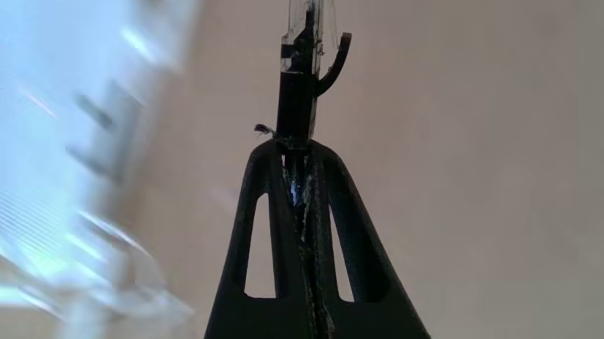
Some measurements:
**From the spot at pixel column 440, row 107, how far is the spot at pixel column 518, row 299? Report lengths in metres. Round it.**
0.10

**What is the direct line distance between the spot at pixel column 472, row 214 and the spot at pixel column 404, row 35? Report lengths in metres. Round it.**
0.10

**Estimate depth: the spot at pixel column 404, row 35. Report lengths in metres. Round it.**
0.26

**Report the depth value at the spot at pixel column 440, row 107. Report lengths in metres. Round it.**
0.25

**Please report the distance between the lens and the spot at pixel column 472, row 214. Report lengths in metres. Round it.**
0.24

